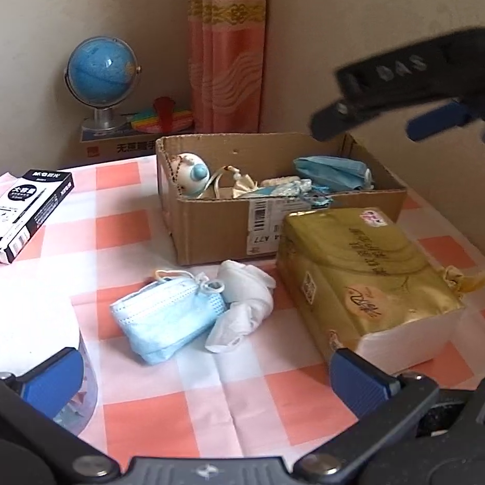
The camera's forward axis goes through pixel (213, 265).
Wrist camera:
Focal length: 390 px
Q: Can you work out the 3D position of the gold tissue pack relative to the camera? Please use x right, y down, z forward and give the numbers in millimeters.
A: (107, 14, 243)
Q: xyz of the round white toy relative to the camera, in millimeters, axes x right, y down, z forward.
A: (-13, -85, 376)
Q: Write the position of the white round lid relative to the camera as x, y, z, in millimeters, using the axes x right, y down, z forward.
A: (-115, 41, 195)
